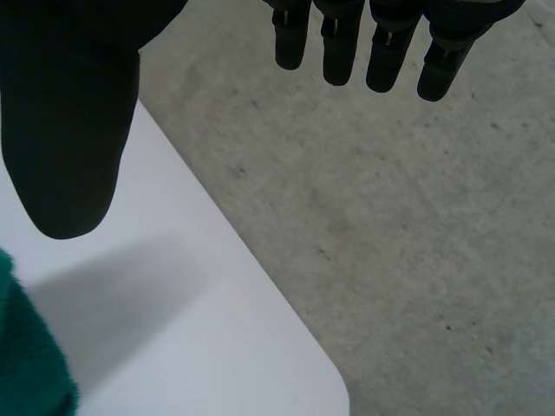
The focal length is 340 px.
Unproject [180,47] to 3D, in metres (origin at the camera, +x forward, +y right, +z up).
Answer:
(0.602, -0.166, 0.280)

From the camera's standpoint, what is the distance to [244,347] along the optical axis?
0.43 metres

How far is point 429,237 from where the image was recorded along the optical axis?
0.56m

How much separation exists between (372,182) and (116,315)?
426mm

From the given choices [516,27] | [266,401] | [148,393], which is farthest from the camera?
[516,27]

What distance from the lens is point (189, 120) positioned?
0.62 m

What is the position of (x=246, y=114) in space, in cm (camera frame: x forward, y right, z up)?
(59.6, -4.8, 15.8)

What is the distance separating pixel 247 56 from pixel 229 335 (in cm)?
44.4

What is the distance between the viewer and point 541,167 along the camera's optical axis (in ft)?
1.67

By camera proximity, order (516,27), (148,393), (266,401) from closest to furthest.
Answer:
(148,393) → (266,401) → (516,27)

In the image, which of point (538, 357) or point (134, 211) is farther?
point (538, 357)

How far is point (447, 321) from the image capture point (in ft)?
1.90

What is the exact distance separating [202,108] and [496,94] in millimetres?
474

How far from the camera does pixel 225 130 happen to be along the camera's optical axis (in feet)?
2.00

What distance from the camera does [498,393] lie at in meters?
0.58

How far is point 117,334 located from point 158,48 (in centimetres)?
51.3

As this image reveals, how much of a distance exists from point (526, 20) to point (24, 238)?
66.8 cm

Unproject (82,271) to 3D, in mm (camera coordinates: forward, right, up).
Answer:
(298, -168, -58)

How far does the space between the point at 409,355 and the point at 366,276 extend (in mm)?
164

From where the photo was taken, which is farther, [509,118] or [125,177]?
[509,118]

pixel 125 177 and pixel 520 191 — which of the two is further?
pixel 520 191

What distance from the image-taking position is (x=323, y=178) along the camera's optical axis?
58.5cm

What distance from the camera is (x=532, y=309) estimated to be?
0.55 m
